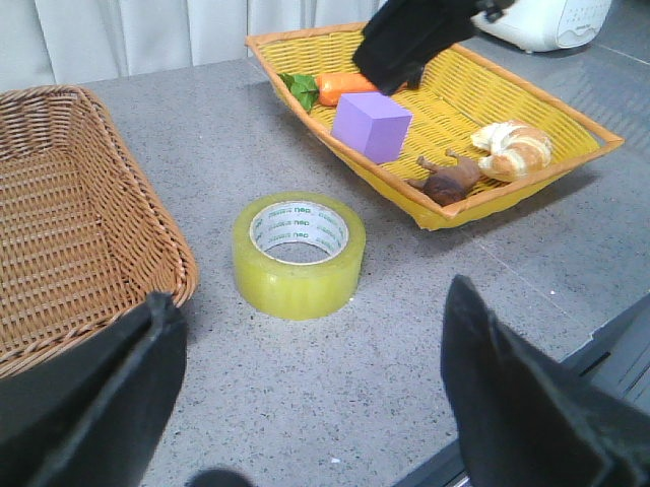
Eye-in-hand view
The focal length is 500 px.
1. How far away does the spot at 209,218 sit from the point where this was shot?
Somewhere near 489 mm.
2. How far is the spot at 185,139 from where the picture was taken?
Approximately 596 mm.
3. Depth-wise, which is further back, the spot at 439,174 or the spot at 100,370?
The farther one is the spot at 439,174.
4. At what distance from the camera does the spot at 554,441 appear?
Close to 73 mm.
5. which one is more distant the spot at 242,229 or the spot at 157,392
My answer is the spot at 242,229.
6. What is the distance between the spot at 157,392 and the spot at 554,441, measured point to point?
The distance is about 69 mm.
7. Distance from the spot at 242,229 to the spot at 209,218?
That's roughly 95 mm.
